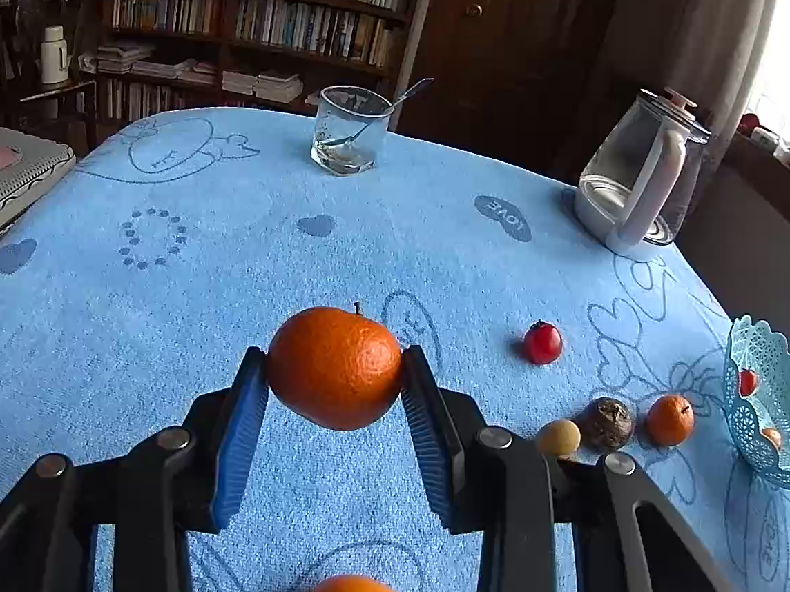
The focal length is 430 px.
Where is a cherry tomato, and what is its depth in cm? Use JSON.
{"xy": [543, 343], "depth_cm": 26.3}
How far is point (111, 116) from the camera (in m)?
2.146
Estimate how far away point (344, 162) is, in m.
0.431
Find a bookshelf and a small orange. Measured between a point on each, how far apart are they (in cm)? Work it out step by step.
Bookshelf: at (324, 13), depth ≈ 165.4 cm
Small orange: at (332, 365), depth ≈ 10.3 cm
Difference across the image ≈ 105.7 cm
Depth difference = 165.4 - 10.3 = 155.1 cm
Total distance = sqrt(difference across the image^2 + depth difference^2) = sqrt(105.7^2 + 155.1^2) = 187.7 cm
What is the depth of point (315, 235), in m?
0.330
